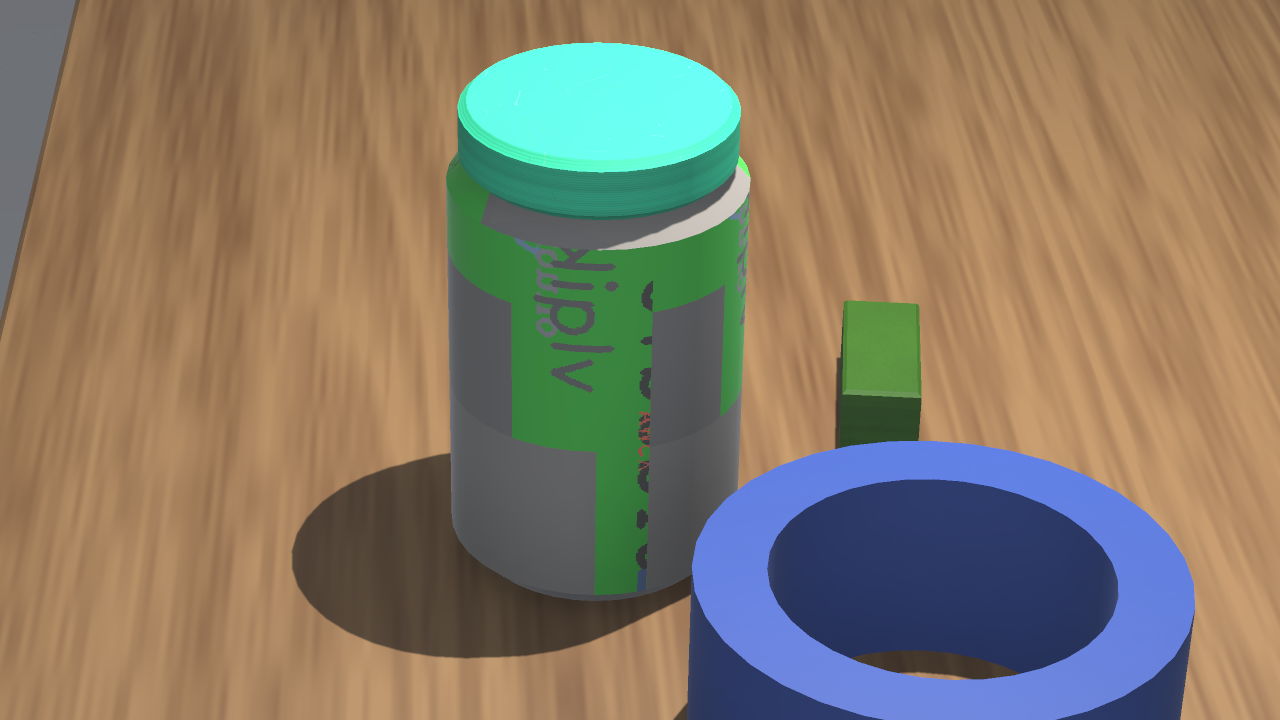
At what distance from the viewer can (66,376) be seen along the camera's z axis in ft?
2.712

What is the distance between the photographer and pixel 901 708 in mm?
628

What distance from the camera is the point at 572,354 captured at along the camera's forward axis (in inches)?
27.55

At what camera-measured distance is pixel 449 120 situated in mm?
962

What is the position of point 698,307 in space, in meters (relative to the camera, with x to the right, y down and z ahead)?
(0.013, -0.012, 0.703)

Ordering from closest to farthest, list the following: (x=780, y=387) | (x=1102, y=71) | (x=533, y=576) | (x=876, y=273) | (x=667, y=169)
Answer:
(x=667, y=169)
(x=533, y=576)
(x=780, y=387)
(x=876, y=273)
(x=1102, y=71)

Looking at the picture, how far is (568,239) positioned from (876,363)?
140 mm

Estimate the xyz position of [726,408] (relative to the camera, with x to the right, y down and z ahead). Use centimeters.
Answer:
(2.0, 1.1, 72.8)

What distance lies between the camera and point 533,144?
26.98 inches

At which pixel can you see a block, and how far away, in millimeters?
(879, 373), 796 millimeters

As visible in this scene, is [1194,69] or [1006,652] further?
[1194,69]

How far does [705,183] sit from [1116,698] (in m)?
0.149

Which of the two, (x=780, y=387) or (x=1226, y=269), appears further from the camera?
(x=1226, y=269)

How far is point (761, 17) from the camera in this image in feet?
3.388

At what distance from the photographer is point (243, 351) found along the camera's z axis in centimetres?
83.9

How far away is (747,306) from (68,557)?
0.698 ft

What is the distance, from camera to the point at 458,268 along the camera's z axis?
71.1 cm

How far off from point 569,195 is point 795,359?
17.3cm
